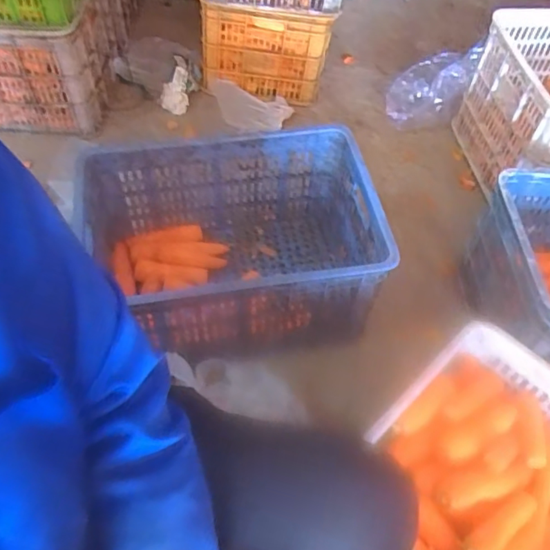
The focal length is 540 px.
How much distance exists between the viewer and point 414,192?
1.453m

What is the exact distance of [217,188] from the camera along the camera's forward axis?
1.185 metres

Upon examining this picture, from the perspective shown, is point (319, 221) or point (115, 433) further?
point (319, 221)

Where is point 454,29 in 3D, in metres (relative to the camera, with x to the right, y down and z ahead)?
(0.617, -0.845, 1.874)

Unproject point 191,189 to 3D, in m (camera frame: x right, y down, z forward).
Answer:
(-0.181, -0.184, 1.173)

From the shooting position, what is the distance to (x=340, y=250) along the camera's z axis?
4.063 feet

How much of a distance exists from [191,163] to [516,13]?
95.0 centimetres

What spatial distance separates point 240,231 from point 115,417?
2.990 ft

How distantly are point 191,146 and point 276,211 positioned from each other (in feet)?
0.940

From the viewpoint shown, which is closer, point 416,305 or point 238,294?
point 238,294

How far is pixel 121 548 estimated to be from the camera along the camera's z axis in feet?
1.179

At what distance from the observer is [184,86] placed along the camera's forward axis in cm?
153.0

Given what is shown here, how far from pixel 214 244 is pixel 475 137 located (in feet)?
2.591

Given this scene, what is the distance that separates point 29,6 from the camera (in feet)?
3.946

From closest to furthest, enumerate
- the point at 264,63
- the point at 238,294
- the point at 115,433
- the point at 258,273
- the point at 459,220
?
the point at 115,433, the point at 238,294, the point at 258,273, the point at 459,220, the point at 264,63

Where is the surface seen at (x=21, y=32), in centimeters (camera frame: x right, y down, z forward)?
(-57.2, -54.7, 123.0)

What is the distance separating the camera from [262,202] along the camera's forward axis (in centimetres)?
124.7

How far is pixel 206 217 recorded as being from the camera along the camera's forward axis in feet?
4.119

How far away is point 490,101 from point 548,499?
101.2 centimetres

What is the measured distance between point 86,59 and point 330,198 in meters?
0.709

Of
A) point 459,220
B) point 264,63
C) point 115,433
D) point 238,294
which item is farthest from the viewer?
point 264,63

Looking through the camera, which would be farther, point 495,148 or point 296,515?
point 495,148

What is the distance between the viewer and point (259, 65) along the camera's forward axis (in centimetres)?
153.2
